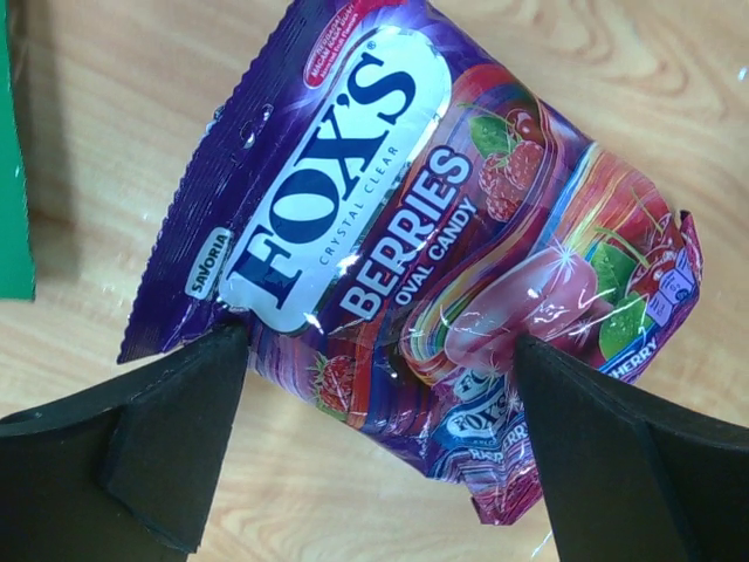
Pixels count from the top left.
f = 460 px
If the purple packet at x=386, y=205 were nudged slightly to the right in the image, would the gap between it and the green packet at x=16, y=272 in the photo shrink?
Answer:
No.
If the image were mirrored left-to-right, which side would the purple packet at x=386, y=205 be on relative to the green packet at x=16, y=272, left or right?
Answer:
Left.
